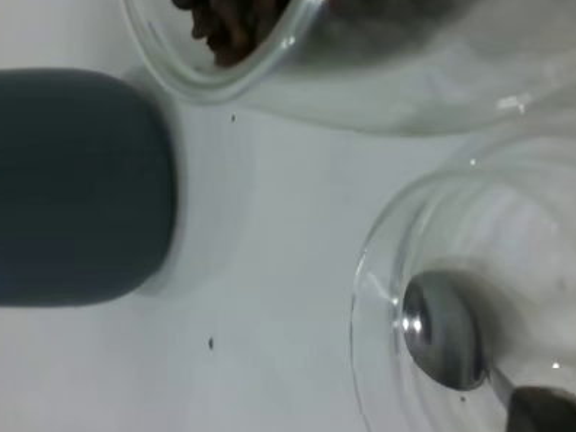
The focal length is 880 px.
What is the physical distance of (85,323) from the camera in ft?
1.361

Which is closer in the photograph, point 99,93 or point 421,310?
point 421,310

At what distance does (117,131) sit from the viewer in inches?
12.35

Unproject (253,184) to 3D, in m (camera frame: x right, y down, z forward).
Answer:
(-0.011, -0.010, 0.280)

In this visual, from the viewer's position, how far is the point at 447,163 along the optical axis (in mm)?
207

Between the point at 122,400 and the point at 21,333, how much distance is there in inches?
5.91

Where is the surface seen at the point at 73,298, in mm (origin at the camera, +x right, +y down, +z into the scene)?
(-79, 31, 325)

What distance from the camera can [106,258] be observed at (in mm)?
312

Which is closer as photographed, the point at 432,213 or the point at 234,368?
the point at 432,213

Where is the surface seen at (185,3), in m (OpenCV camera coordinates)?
(-0.017, -0.036, 0.150)

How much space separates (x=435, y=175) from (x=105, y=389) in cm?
23.7

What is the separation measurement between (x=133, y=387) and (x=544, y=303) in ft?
0.741

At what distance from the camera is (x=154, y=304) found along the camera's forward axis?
348 mm

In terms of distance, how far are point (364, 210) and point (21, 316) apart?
32.7 centimetres

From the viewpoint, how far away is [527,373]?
190mm

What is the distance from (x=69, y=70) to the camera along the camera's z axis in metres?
0.336

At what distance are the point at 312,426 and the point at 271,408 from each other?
22 millimetres

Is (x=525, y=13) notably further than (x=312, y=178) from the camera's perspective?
No

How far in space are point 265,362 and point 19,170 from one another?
10.2cm

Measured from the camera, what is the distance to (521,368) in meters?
0.191

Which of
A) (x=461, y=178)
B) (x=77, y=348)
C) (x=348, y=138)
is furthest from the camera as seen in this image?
(x=77, y=348)

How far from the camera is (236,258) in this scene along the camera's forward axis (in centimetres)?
29.1

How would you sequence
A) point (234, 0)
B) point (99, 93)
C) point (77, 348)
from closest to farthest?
point (234, 0) < point (99, 93) < point (77, 348)
